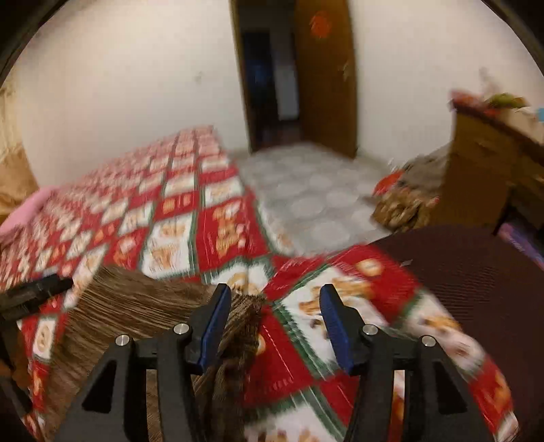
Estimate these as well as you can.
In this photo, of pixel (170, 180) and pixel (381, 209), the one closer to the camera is pixel (170, 180).
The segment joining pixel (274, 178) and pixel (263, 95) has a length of 2.4m.
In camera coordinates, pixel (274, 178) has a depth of 1.7m.
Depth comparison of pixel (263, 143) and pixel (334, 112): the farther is pixel (263, 143).
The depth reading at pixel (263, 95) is 3.1m.
